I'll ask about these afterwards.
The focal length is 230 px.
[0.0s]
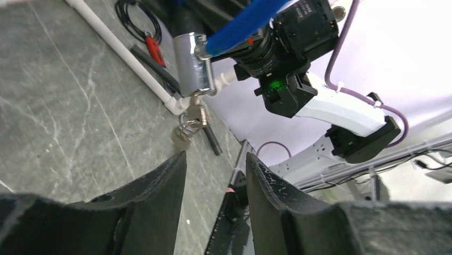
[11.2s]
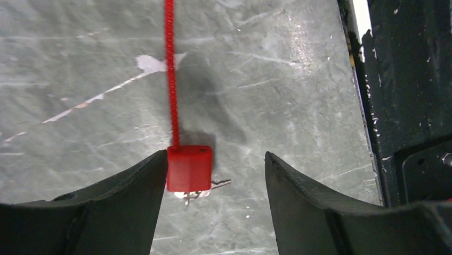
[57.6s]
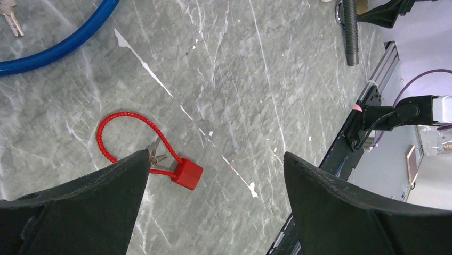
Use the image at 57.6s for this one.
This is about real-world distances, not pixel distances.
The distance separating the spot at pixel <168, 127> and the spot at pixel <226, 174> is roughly 5 in.
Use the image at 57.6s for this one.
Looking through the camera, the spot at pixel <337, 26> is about 20 in away.
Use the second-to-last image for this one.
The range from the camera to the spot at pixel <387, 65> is 6 in.
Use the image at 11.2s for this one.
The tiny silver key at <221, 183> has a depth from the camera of 8 in.
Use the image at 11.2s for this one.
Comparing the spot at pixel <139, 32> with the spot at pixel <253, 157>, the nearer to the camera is the spot at pixel <139, 32>.
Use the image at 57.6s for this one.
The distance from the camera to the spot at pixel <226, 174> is 14 in.
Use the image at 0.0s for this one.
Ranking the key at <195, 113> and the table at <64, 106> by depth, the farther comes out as the table.
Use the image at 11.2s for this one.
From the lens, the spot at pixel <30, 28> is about 6 in away.
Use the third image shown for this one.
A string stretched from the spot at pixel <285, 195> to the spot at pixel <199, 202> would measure 8 in.
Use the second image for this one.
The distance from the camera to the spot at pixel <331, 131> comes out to 7 in.
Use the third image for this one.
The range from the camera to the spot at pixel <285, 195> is 18 in.
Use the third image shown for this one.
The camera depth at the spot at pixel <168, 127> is 12 in.
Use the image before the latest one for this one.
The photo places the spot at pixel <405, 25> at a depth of 6 in.
